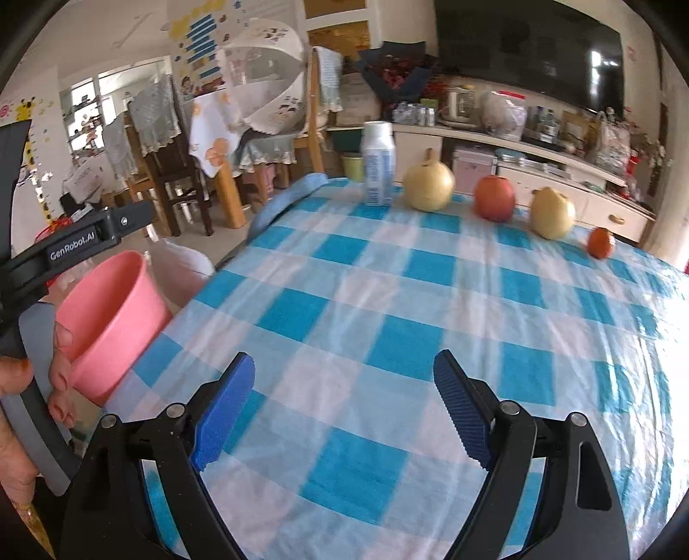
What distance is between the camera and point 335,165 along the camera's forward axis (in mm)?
1542

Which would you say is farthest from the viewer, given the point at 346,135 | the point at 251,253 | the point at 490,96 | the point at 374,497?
the point at 346,135

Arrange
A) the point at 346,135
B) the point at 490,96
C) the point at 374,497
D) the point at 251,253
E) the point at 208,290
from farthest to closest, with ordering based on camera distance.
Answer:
the point at 346,135
the point at 490,96
the point at 251,253
the point at 208,290
the point at 374,497

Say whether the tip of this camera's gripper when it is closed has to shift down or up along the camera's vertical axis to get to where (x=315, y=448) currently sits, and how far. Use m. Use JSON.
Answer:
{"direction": "down", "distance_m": 0.072}

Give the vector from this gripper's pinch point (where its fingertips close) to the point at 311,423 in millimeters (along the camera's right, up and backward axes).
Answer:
(-26, -60, -38)

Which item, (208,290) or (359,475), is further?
(208,290)

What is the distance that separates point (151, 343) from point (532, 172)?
4.961ft

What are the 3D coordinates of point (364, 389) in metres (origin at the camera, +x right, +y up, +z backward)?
(0.014, -0.077, -0.186)

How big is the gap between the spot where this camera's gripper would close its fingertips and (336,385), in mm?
72

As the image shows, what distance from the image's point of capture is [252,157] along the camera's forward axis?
130.7cm

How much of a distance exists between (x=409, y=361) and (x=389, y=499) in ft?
0.357

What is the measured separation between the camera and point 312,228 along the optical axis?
0.370 meters

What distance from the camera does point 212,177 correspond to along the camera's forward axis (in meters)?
1.143

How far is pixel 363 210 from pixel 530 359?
0.311 metres

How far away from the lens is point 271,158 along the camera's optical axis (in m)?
1.303

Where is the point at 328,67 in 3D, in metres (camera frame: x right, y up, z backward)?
(-0.092, 1.107, -1.009)

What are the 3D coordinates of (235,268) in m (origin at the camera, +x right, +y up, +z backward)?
(-0.139, 0.021, -0.312)

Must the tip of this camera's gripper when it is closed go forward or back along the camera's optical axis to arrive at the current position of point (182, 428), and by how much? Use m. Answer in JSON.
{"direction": "back", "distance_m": 0.069}

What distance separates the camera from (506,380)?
17.4cm

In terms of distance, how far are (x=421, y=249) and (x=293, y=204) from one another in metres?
0.255

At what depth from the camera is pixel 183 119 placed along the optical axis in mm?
871

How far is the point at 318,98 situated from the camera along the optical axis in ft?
3.536

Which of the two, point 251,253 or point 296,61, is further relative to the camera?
point 296,61

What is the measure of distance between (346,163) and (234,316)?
55.68 inches

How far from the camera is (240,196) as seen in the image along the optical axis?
1.540 m

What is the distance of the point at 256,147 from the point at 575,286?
1.493m

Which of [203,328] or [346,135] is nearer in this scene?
[203,328]
